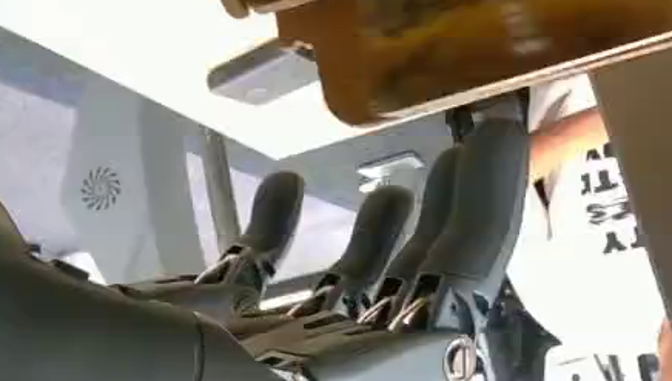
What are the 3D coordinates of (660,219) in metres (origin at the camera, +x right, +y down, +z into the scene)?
(0.125, 0.011, 0.244)

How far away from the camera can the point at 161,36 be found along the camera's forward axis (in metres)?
0.38

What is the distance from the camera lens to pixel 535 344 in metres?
1.96

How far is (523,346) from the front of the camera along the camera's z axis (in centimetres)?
198.0

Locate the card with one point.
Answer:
(503, 6)

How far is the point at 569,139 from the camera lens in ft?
2.90

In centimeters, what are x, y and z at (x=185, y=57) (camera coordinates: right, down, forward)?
(-8.9, -8.0, 41.7)

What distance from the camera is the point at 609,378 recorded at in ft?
6.29

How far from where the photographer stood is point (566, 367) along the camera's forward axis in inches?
73.84

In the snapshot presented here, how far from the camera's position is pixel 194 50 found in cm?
40.9

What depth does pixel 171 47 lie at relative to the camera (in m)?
0.40
